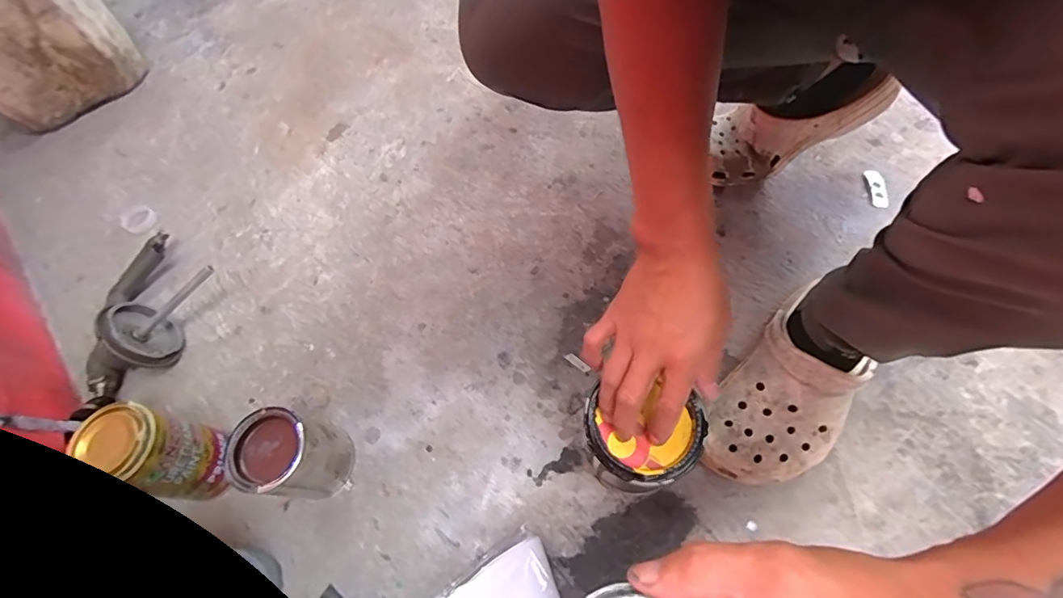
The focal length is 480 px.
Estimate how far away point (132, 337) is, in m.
0.530
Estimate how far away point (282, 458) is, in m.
0.431
